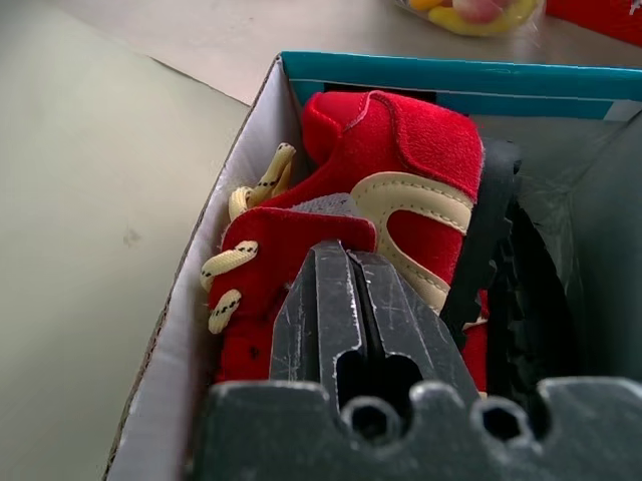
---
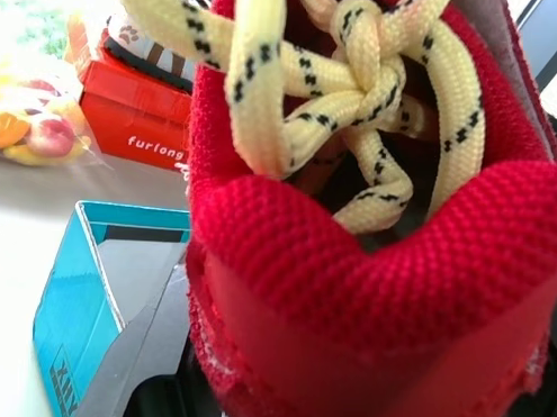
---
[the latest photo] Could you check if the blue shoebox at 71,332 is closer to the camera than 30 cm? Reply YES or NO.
YES
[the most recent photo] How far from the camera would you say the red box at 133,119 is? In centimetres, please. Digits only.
36.6
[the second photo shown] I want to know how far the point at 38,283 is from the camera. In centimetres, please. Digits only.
25.0
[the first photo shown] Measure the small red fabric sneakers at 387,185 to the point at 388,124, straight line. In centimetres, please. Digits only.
1.8
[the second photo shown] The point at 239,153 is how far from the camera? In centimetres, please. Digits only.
6.2
